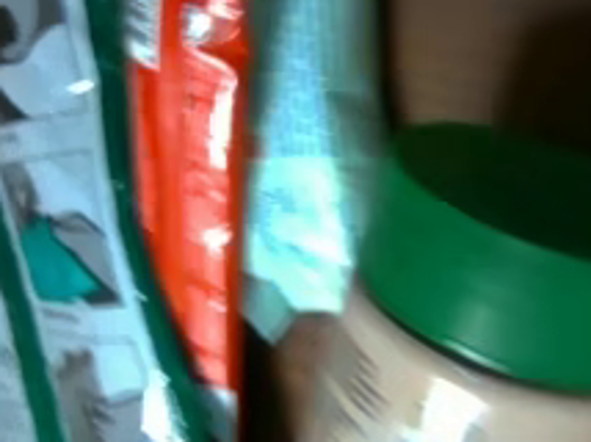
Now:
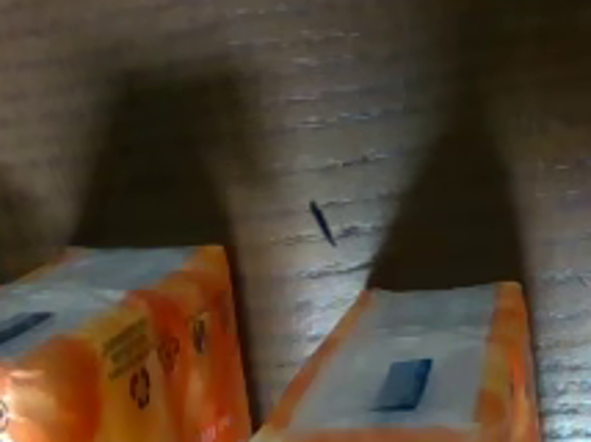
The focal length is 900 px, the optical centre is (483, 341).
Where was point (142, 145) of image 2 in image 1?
out of view
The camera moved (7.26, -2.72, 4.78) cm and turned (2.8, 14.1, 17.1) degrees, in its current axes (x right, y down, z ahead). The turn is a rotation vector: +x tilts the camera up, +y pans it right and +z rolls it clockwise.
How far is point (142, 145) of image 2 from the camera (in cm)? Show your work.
Match in image 1: out of view, so can't triangulate
Estimated depth ≈ 13.0 cm
